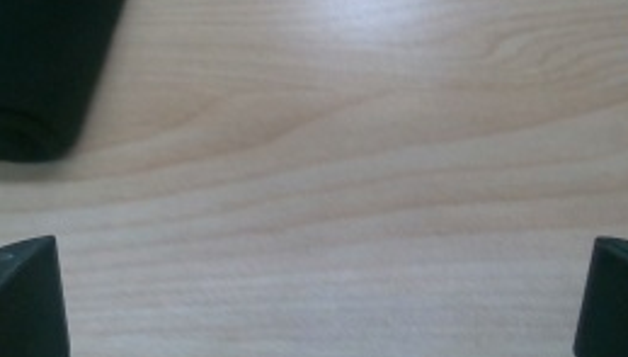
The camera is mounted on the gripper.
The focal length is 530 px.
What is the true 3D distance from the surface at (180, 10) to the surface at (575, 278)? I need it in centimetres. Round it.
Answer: Close to 17 cm.
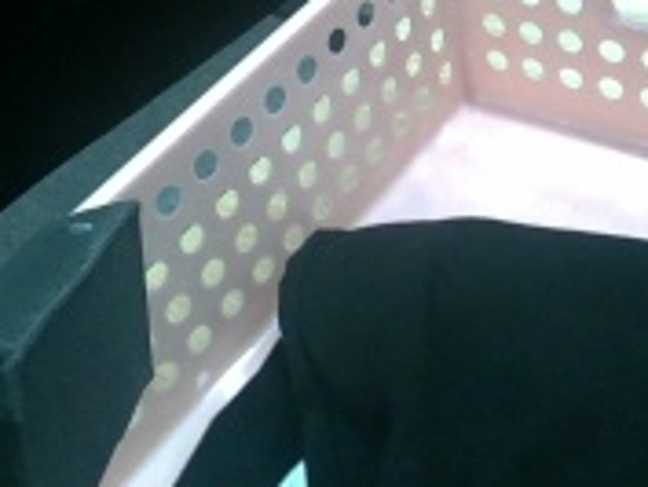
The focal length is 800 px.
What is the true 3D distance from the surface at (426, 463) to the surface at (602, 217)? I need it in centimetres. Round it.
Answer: Close to 11 cm.
